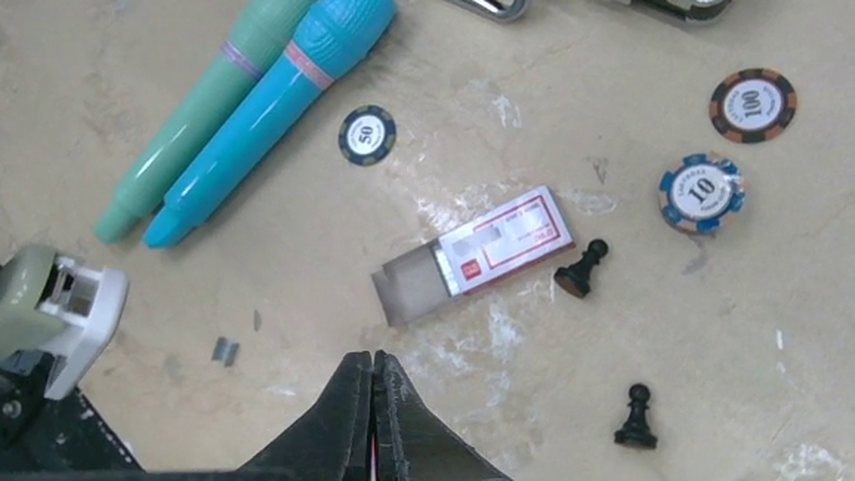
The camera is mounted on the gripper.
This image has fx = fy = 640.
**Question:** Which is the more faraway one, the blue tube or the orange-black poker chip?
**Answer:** blue tube

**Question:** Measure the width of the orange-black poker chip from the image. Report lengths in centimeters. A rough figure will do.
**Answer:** 4

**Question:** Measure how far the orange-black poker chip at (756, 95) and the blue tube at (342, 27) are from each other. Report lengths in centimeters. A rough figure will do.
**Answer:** 23

